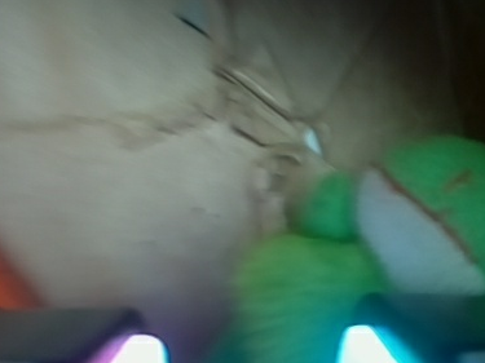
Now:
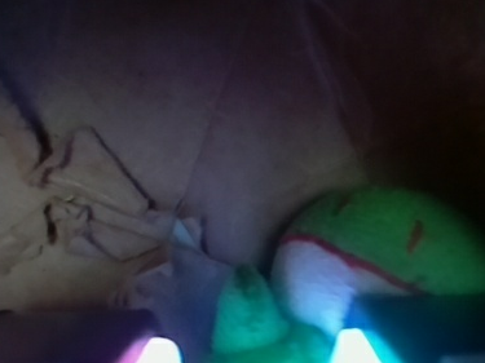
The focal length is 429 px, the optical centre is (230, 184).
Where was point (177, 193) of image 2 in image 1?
[317, 107]
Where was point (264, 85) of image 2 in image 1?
[399, 45]
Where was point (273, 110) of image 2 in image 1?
[401, 64]
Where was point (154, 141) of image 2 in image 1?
[309, 65]
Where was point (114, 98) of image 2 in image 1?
[289, 27]
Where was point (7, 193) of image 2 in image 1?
[195, 74]
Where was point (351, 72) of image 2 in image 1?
[464, 51]
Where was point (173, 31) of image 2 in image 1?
out of view
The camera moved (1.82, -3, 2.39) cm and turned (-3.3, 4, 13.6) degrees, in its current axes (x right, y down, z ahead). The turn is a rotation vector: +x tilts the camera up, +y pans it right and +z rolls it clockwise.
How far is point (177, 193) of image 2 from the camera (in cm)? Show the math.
Same point in image 1: (317, 107)
Lens distortion: small
With the camera's turn undone = (317, 107) rotated by (3.3, -4, -13.6) degrees = (264, 67)
Disparity in y = 67 - 193 = -126 px
Pixels from centre = 67 - 184 = -117 px
Depth = (focal length * move down - pixels from centre * move ahead) / disparity = (429 * (-3) - (-117) * 2.39) / (-126) = (-1287 - (-279.63)) / (-126) = -1007.37 / (-126) = 8.0 cm
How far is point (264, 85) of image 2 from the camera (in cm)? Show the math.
Same point in image 1: (399, 45)
Lens distortion: small
With the camera's turn undone = (399, 45) rotated by (3.3, -4, -13.6) degrees = (329, -12)
Disparity in y = -12 - 85 = -97 px
Pixels from centre = -12 - 184 = -196 px
Depth = (focal length * move down - pixels from centre * move ahead) / disparity = (429 * (-3) - (-196) * 2.39) / (-97) = (-1287 - (-468.44)) / (-97) = -818.56 / (-97) = 8.4 cm
